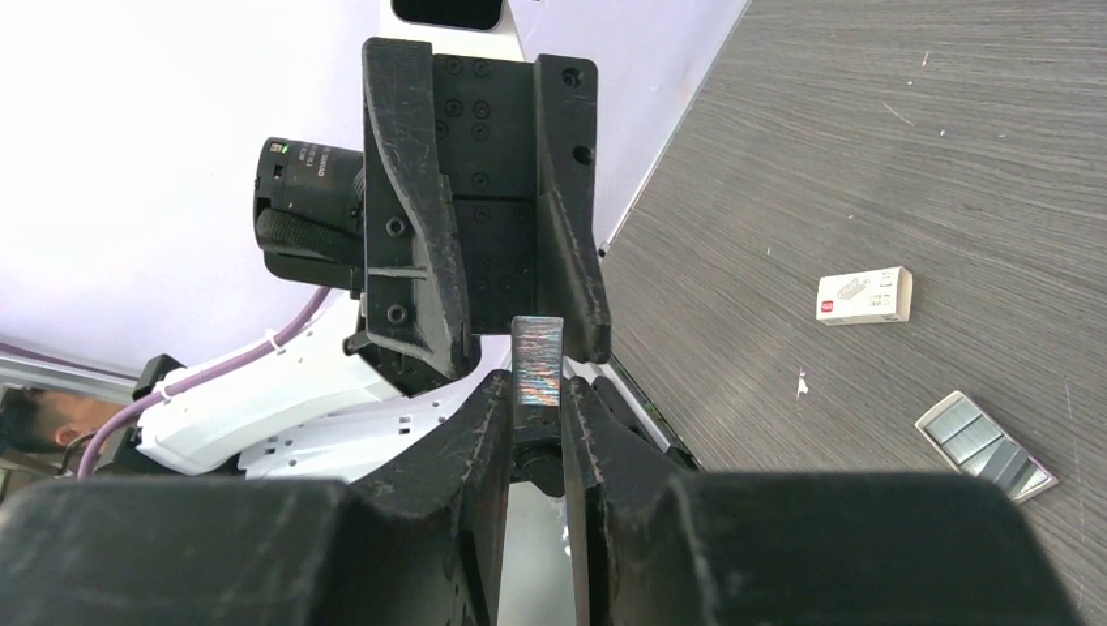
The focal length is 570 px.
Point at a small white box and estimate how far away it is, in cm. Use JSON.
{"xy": [866, 296], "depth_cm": 35.6}
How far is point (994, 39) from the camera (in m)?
0.354
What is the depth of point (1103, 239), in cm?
27.8
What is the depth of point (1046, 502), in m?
0.264
